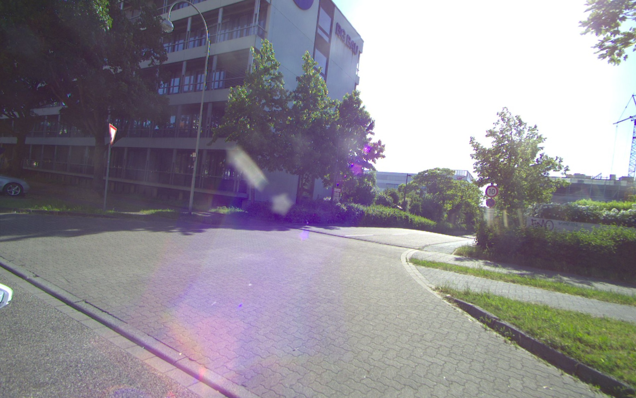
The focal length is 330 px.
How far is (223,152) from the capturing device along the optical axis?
84.5ft

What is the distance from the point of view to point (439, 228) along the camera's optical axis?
44980 millimetres

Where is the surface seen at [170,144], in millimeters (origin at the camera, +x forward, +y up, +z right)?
(27477, 5121, -12515)

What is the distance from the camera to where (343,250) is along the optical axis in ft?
31.9

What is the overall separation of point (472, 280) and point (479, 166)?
14.2m

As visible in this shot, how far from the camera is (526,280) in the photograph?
7393 mm

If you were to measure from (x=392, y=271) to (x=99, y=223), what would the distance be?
857 cm

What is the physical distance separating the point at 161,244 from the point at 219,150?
17.7m

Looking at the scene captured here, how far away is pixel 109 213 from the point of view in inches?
450

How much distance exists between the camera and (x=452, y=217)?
225 ft

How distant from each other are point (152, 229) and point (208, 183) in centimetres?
1751

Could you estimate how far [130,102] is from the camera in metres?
14.6

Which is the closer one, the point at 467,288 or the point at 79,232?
the point at 467,288

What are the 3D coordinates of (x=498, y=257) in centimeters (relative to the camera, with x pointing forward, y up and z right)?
(1070, -155, 584)

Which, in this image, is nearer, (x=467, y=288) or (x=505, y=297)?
(x=505, y=297)

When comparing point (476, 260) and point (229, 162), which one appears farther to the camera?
point (229, 162)

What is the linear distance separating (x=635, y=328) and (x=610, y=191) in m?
97.6

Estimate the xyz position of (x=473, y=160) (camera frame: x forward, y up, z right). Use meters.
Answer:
(19.02, 2.69, 8.95)

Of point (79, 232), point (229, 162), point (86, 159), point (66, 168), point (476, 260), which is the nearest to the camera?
point (79, 232)

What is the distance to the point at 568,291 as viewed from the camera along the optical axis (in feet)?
22.4

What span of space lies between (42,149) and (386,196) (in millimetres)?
45529

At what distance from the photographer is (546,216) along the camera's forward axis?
1452cm

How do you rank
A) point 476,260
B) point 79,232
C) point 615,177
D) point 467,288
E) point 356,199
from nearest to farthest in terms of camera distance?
point 467,288
point 79,232
point 476,260
point 356,199
point 615,177
